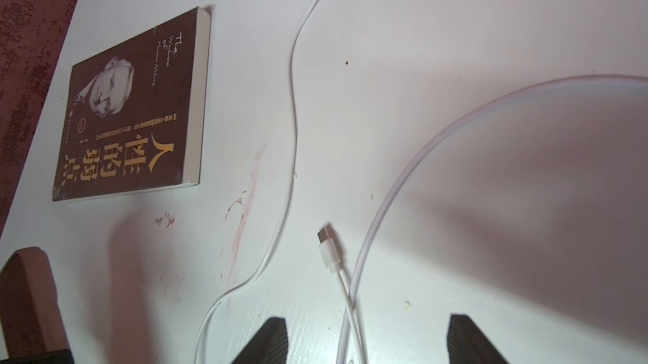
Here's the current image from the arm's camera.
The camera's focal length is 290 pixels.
**Question:** My fingers vs the dark book at (132, 133): how far apart, left to right?
**Answer:** Left by 216 mm.

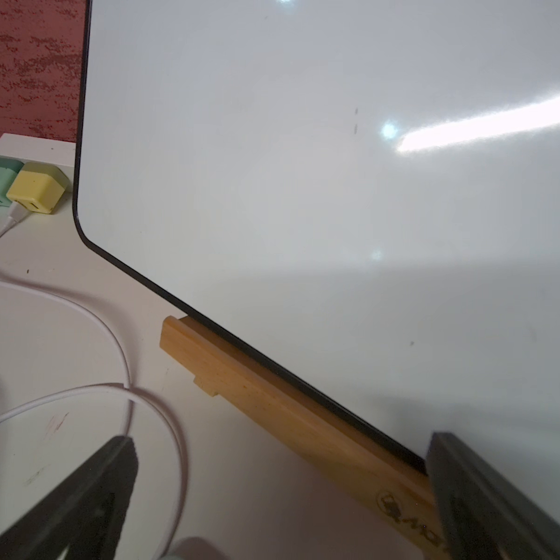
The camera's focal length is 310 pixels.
**Question:** My fingers vs the wooden stand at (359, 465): how far apart, left to right?
**Answer:** Right by 32 mm.

